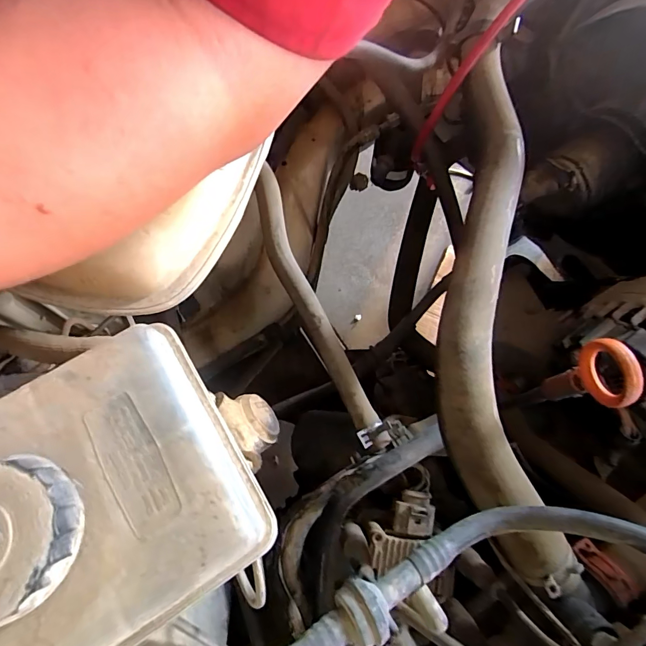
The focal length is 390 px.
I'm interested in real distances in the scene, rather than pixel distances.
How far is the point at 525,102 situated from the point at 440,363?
417 millimetres

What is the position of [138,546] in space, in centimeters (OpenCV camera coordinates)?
(-6.4, 7.7, 13.5)

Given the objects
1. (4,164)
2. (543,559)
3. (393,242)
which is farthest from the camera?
(393,242)

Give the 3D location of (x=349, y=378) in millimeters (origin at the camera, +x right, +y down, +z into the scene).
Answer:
(24, 52, 365)

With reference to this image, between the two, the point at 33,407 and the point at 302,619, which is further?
the point at 302,619

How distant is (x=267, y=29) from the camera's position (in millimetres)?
135

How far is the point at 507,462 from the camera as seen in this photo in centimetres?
26.1

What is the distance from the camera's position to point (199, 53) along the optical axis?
0.437ft

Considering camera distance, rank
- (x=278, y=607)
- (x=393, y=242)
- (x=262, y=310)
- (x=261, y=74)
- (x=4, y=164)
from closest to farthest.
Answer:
1. (x=4, y=164)
2. (x=261, y=74)
3. (x=278, y=607)
4. (x=262, y=310)
5. (x=393, y=242)

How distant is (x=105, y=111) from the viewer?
0.417 feet

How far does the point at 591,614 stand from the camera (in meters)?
0.249

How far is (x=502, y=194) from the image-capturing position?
1.144ft

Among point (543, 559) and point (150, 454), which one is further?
point (543, 559)

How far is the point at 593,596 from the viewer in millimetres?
268

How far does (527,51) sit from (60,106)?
0.600m

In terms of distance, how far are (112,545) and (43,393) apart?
6.3 cm

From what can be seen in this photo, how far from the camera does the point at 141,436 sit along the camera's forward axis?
5.78 inches

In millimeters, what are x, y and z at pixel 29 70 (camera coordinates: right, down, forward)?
(-90, -77, 119)

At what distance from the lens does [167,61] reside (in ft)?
0.424

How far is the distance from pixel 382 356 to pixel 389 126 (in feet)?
1.110

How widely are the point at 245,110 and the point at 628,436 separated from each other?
39.1cm

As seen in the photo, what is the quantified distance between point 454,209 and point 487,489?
0.405m

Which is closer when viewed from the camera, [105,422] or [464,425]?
[105,422]
